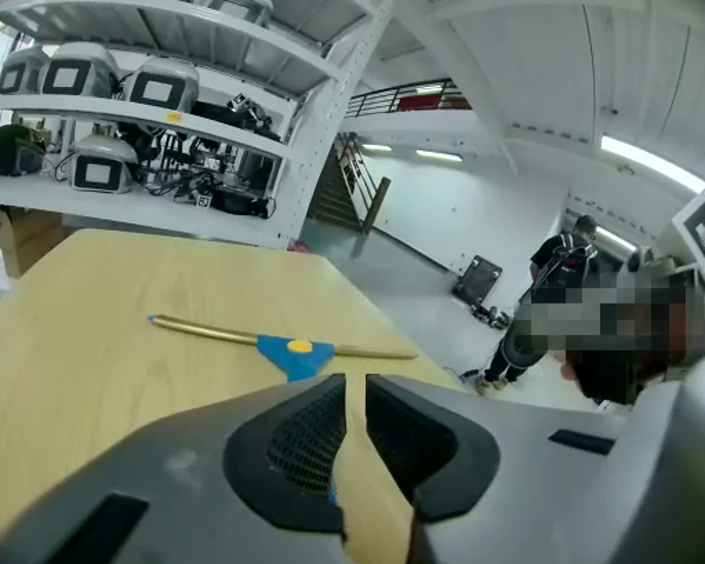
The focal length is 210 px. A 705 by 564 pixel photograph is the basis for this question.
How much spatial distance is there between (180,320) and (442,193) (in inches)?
200.99

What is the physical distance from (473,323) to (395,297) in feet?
4.56

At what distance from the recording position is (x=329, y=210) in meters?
4.11

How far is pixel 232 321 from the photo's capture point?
0.815 feet

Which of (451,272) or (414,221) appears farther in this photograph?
(414,221)

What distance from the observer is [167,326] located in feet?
0.64

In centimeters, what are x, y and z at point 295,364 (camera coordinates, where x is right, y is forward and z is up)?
(-5.5, 19.6, -8.2)

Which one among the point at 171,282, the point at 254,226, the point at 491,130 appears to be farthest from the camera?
the point at 491,130

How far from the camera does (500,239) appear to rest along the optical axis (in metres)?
3.41

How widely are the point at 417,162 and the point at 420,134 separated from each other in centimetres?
91.3

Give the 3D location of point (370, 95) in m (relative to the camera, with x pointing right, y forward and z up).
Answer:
(0.507, 4.832, 5.418)

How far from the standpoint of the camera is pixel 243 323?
255 millimetres

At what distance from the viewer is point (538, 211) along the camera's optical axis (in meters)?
2.88

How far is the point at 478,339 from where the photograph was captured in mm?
2414

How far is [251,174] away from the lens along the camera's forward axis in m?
4.33

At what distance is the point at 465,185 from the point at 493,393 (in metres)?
4.07

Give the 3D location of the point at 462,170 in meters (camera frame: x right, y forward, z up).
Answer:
(2.430, 3.945, 2.454)

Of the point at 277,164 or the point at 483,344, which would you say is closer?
the point at 277,164

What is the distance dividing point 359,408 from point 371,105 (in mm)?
6929

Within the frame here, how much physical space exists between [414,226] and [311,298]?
15.936ft

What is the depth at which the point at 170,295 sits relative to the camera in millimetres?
236

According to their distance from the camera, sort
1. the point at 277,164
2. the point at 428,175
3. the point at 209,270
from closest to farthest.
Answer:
the point at 209,270
the point at 277,164
the point at 428,175

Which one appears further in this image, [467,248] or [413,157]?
[413,157]
